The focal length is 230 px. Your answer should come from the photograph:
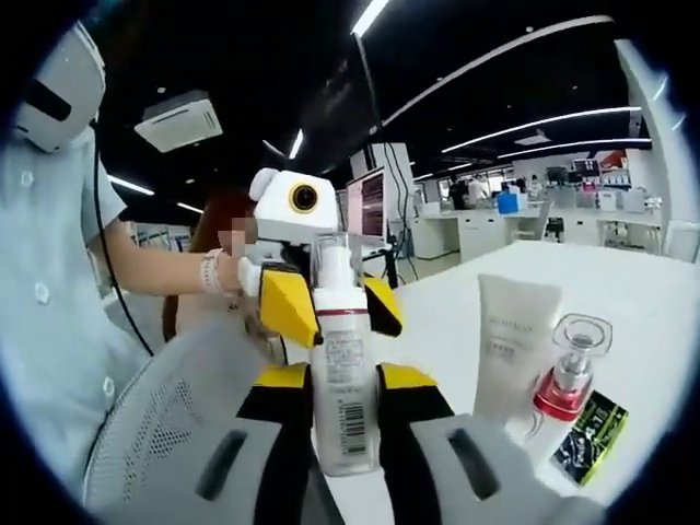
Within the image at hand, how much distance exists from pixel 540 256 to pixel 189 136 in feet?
11.38

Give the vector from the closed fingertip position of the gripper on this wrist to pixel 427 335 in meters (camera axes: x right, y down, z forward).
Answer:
(0.137, 0.079, 0.270)

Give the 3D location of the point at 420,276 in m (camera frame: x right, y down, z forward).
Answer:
(0.972, 0.174, 2.958)

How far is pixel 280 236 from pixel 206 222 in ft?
1.53

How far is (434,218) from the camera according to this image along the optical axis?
3257mm

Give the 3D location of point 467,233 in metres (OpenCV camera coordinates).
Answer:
(1.571, -0.386, 2.715)

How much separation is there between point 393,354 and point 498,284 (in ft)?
0.93

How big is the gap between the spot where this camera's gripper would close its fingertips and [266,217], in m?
0.13

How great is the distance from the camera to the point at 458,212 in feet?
10.12

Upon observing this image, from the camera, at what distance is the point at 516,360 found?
4.00 inches

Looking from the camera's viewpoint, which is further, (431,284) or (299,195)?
(431,284)

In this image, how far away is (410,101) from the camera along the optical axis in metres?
2.88

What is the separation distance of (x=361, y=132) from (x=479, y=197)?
14.113 ft

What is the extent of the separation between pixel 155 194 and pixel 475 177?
742.3cm

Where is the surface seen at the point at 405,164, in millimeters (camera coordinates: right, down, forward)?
(1214, -2060, 4424)

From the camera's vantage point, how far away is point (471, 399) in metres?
0.22

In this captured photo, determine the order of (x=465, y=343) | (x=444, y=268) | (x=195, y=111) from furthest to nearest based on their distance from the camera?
(x=444, y=268) → (x=195, y=111) → (x=465, y=343)

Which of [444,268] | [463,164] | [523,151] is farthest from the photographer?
[463,164]

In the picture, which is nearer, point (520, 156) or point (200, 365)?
point (200, 365)

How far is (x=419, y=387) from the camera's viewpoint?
3.03 inches

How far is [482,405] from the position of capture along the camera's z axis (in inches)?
4.61

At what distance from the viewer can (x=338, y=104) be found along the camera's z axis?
0.58m

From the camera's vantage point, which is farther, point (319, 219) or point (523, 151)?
point (523, 151)

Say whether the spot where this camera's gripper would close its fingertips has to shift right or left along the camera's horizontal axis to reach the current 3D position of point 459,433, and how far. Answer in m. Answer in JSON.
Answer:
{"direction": "right", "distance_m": 0.021}

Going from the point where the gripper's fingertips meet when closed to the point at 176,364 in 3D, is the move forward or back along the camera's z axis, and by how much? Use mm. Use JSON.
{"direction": "forward", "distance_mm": 39}

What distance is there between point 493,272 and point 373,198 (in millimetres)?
449

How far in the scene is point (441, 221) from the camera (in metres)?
3.53
